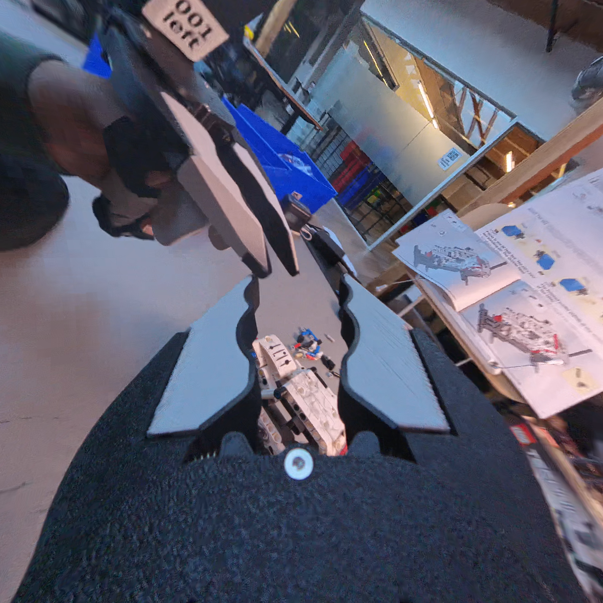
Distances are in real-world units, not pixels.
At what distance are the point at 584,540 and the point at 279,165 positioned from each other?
0.786 m

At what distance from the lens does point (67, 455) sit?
160 mm

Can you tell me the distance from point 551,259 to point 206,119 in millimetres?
581

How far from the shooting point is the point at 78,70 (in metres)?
0.144

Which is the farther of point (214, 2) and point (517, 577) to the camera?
point (214, 2)

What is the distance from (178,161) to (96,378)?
0.574 feet

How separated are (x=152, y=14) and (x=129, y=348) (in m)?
0.227

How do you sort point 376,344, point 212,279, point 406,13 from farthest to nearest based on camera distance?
point 406,13 → point 212,279 → point 376,344

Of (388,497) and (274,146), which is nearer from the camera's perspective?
(388,497)

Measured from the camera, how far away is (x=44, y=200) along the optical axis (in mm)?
231

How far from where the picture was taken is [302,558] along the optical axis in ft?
0.132

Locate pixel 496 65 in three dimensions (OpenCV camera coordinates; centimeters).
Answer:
(256.8, -311.5, 333.4)

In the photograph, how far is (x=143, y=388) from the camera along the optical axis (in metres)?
0.072

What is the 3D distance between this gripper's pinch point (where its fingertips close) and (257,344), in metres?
0.093

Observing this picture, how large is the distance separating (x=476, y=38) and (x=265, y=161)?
5078mm

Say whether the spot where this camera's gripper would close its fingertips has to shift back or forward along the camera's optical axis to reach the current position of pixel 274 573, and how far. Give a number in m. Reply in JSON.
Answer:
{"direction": "back", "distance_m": 0.114}

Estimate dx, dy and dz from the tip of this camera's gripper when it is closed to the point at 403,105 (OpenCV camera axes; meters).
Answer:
(1.692, -3.232, 4.035)

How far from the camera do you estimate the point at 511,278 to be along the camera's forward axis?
1.478ft

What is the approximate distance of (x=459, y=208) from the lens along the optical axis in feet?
13.497

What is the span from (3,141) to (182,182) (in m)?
0.141

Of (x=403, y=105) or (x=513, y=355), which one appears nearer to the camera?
(x=513, y=355)

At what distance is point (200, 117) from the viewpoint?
154 millimetres

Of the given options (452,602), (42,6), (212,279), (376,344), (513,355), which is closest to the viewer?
(452,602)

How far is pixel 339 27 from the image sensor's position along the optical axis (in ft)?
16.387

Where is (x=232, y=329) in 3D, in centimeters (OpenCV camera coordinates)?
(-2.5, 1.0, 9.4)

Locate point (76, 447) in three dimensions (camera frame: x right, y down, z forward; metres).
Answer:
(-0.146, 0.095, 0.164)

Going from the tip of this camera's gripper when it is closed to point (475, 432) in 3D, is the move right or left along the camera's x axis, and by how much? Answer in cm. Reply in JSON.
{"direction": "right", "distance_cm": 4.2}
